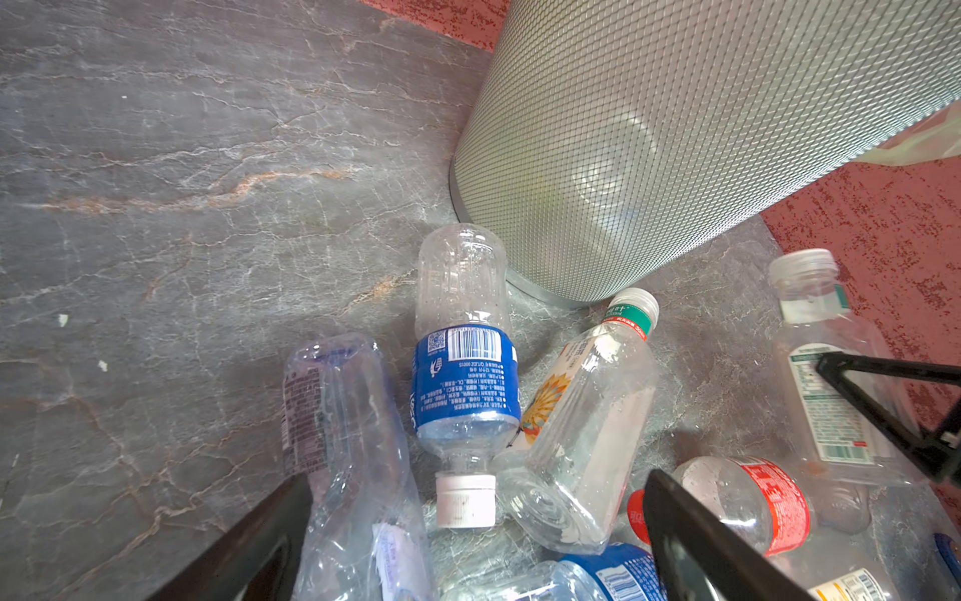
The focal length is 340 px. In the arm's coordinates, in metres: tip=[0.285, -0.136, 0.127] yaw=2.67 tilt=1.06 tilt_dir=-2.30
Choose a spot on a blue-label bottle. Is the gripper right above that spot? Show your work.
Blue-label bottle: at (465, 384)
Spot straight below the gripper: (406, 503)
Error right in the image ≈ 0.022 m
Error up in the image ≈ 0.048 m
Image right, in the arm's axes = (cos(yaw), sin(yaw)) = (cos(2.67), sin(2.67)) = (-0.891, 0.454)
Image up, in the arm's axes = (-sin(yaw), cos(yaw)) = (-0.454, -0.891)
Move = error right · image right + error up · image up = 0.022 · (-0.891, 0.454) + 0.048 · (-0.454, -0.891) = (-0.041, -0.033) m
Target = tip + move = (0.285, -0.136) + (-0.041, -0.033) = (0.244, -0.169) m
Length of the move = √((-0.041)² + (-0.033)²) = 0.053 m
Lined up (within 0.02 m)? 0.053 ≥ 0.02, so no
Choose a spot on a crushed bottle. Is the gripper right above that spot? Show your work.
Crushed bottle: at (349, 415)
Spot straight below the gripper: (406, 503)
Error right in the image ≈ -0.031 m
Error up in the image ≈ 0.032 m
Image right, in the arm's axes = (cos(yaw), sin(yaw)) = (cos(2.67), sin(2.67)) = (-0.891, 0.454)
Image up, in the arm's axes = (-sin(yaw), cos(yaw)) = (-0.454, -0.891)
Move = error right · image right + error up · image up = -0.031 · (-0.891, 0.454) + 0.032 · (-0.454, -0.891) = (0.013, -0.043) m
Target = tip + move = (0.285, -0.136) + (0.013, -0.043) = (0.298, -0.179) m
Length of the move = √(0.013² + (-0.043)²) = 0.045 m
Lined up (within 0.02 m)? 0.045 ≥ 0.02, so no
